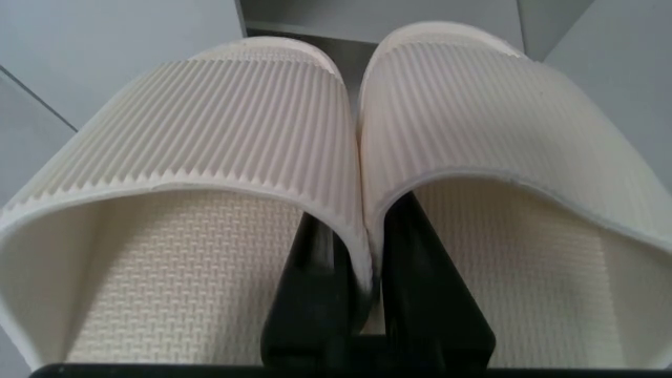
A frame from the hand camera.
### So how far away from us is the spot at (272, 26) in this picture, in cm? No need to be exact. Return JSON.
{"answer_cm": 42}

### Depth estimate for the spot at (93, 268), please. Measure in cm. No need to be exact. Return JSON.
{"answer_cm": 12}

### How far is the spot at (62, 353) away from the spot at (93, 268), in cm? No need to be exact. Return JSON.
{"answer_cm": 3}

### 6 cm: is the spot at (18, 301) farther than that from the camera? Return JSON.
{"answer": true}

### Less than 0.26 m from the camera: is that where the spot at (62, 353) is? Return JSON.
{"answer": true}

